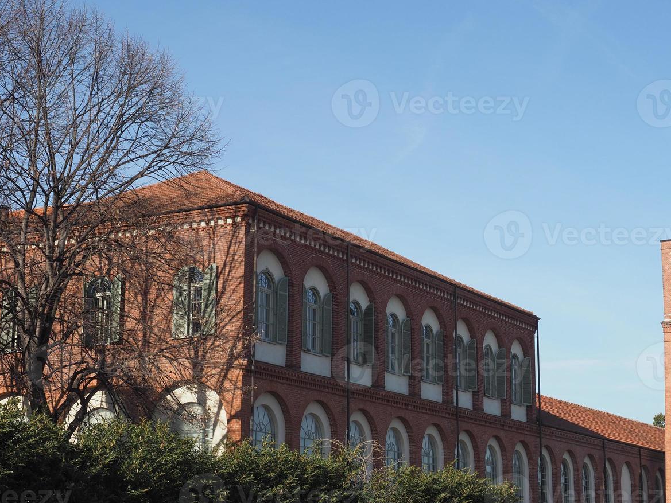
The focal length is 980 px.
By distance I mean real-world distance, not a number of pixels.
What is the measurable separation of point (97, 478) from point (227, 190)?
435 inches

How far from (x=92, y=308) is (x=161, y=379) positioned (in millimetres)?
2488

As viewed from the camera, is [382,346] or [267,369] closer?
[267,369]

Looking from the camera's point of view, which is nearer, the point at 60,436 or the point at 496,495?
the point at 60,436

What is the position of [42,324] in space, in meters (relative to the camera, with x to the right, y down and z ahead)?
(-6.30, 1.57, 21.24)

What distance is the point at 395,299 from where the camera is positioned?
102 ft

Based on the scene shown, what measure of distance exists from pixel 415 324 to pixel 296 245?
706cm

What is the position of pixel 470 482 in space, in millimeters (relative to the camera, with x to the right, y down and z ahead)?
(3700, 6303, 26773)

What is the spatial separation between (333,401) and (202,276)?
5266 millimetres

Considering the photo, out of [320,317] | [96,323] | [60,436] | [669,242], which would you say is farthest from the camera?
[669,242]

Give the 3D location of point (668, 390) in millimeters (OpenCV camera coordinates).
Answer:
(15553, 6506, 45607)

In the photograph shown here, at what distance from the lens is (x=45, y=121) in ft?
72.2

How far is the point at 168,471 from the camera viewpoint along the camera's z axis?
1772 cm

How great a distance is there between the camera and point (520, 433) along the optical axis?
122ft

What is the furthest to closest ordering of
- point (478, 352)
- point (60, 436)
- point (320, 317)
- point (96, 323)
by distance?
1. point (478, 352)
2. point (320, 317)
3. point (96, 323)
4. point (60, 436)

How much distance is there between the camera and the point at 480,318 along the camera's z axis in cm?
3568

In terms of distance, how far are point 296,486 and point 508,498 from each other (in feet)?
32.7

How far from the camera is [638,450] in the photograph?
48.1m

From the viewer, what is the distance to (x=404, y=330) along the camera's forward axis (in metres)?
31.0

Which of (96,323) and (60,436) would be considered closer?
(60,436)

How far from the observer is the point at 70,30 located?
22603mm

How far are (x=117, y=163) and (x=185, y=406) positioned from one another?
5.90 m

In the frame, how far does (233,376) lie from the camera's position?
2304 cm
